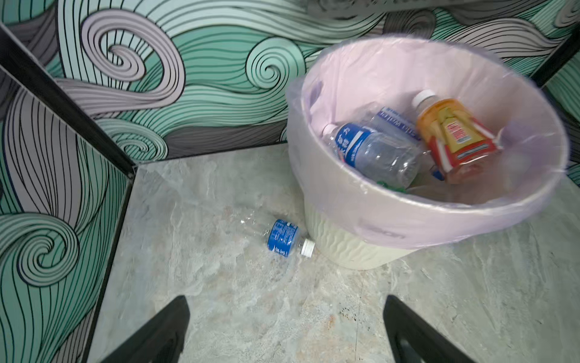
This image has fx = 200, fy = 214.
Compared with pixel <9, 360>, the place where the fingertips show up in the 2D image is higher.
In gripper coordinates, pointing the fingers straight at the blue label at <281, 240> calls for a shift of 0.2 inches to the left and 6.9 inches down.
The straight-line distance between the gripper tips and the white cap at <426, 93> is 14.4 inches.
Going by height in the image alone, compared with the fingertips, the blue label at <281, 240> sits higher.
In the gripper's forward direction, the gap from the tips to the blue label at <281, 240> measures 9.8 inches.
